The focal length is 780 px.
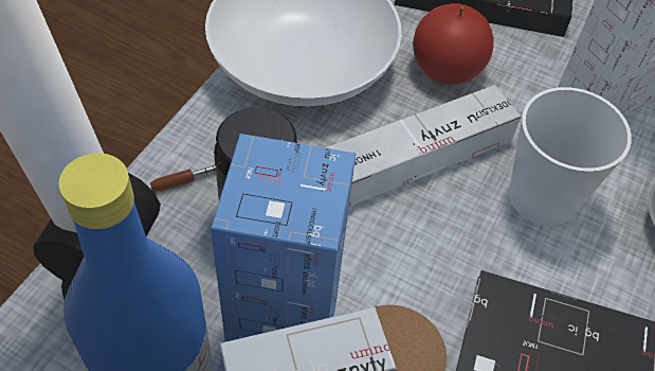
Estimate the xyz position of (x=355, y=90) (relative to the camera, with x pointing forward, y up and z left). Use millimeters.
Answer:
(732, 88, -26)

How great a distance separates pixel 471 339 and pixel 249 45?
38.4cm

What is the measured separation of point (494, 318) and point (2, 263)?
126.1cm

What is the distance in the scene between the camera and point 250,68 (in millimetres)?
797

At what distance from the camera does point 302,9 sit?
84.5 centimetres

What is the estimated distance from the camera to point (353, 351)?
0.436m

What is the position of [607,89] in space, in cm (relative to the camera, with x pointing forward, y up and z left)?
(74.2, 9.1, -26.5)

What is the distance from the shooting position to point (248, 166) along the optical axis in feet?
1.568

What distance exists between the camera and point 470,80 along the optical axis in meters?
0.791

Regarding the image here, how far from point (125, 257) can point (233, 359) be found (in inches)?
3.69

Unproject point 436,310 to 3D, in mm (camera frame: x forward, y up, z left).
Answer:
(654, -104, -92)

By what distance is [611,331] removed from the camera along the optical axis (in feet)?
2.090

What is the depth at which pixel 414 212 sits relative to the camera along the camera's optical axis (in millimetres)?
711

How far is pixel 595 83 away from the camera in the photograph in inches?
29.68

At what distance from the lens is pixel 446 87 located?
80.6 cm

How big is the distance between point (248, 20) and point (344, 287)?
32.2cm
